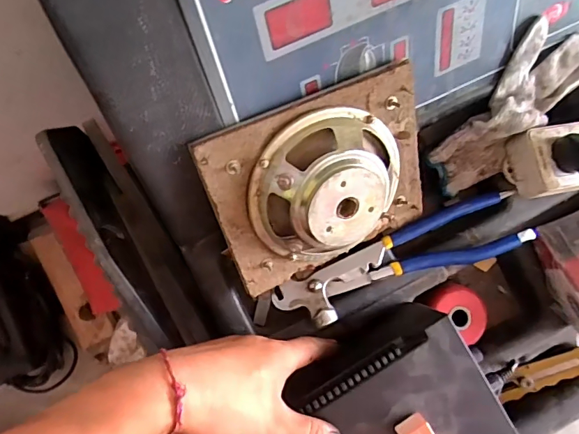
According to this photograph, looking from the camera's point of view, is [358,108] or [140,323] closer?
[358,108]

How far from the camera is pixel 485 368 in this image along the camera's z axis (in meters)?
0.428

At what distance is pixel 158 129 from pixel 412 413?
267 millimetres

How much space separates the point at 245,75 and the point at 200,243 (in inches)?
5.68

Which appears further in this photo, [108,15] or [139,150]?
[139,150]

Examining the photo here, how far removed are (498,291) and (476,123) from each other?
0.643ft

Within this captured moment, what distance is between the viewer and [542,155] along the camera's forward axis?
37.7 cm

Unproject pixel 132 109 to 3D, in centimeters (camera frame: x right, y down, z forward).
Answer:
(-9.3, -6.4, 26.8)

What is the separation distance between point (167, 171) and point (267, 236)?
0.087m

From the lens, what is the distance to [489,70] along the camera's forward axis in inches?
14.85

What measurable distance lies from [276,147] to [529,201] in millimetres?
258

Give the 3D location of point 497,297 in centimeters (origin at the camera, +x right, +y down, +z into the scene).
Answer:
(22.1, 8.5, 47.8)

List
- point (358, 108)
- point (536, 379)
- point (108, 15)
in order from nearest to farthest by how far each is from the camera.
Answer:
point (108, 15)
point (358, 108)
point (536, 379)

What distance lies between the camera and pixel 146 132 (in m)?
0.280

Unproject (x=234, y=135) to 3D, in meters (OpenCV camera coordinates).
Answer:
(-0.036, -0.054, 0.297)

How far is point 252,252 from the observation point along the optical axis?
1.131ft

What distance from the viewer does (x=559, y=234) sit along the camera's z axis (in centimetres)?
41.9

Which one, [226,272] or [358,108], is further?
[226,272]

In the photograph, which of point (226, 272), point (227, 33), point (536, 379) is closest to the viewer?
point (227, 33)

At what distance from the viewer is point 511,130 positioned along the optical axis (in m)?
0.375

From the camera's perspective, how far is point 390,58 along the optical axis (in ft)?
1.075

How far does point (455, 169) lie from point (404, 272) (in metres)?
0.107

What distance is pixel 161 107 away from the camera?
274mm
